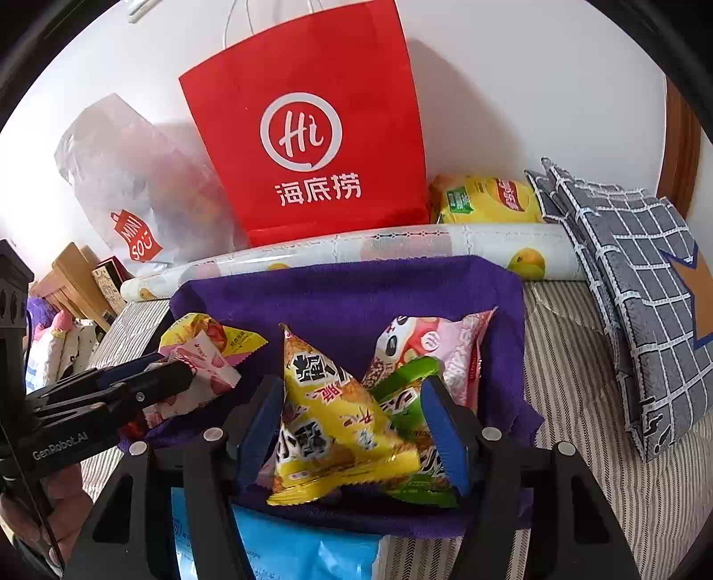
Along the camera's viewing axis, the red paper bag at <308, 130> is 0.21 meters out.
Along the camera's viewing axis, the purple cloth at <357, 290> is 0.26 meters out.
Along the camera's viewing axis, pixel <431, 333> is 0.15 meters out.
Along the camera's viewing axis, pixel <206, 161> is 0.32 meters out.
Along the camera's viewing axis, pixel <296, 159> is 0.24 meters out.
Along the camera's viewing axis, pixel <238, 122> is 0.21 meters out.
